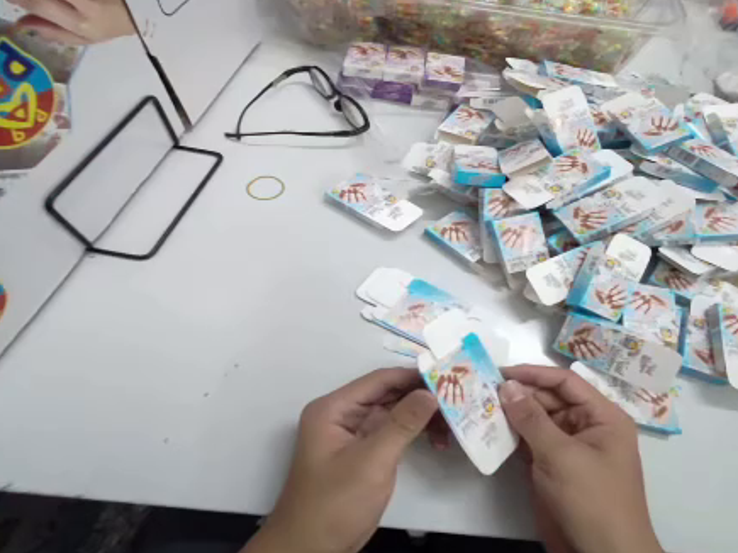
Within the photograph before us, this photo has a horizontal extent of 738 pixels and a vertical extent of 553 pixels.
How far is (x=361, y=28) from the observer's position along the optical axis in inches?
21.03

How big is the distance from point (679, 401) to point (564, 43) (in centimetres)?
47.1

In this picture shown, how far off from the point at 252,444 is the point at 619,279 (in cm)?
29.3

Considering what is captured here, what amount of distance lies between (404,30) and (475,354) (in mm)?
468

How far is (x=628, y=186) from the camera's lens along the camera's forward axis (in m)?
0.403

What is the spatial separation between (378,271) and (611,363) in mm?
195

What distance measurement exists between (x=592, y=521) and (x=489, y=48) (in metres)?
0.557

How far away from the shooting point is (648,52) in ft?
2.148

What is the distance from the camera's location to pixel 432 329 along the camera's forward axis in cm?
32.7

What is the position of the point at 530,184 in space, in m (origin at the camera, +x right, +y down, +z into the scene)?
(0.130, -0.098, 0.411)

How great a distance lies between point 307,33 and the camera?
56.5 centimetres

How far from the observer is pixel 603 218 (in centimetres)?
40.4

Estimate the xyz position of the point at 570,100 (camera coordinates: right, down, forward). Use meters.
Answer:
(0.167, -0.193, 0.401)

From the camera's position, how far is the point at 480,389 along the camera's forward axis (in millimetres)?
338

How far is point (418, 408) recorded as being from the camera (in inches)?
12.43

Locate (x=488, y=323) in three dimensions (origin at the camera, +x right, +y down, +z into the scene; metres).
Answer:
(0.095, 0.046, 0.430)

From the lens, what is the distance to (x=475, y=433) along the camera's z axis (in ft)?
1.070
